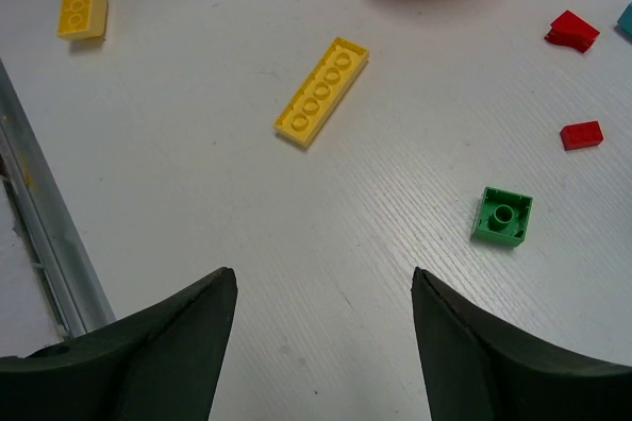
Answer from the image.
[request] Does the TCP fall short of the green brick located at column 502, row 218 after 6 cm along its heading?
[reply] yes
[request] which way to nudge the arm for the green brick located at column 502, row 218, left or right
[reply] right
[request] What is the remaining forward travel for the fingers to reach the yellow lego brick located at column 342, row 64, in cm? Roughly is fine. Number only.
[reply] 24
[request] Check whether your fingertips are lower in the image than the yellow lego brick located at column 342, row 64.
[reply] yes
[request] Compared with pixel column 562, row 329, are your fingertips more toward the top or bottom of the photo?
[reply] top
